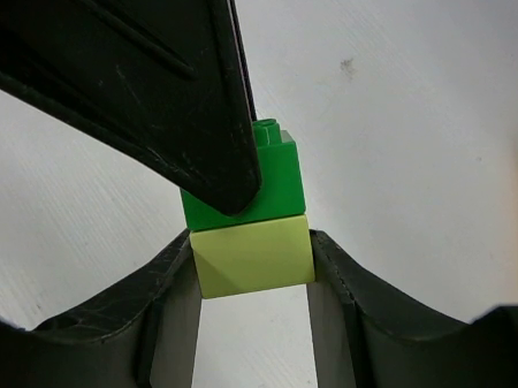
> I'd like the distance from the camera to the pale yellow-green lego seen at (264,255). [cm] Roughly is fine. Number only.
12
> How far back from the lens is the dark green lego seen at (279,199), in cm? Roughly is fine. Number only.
12
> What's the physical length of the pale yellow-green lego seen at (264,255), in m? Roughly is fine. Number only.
0.03
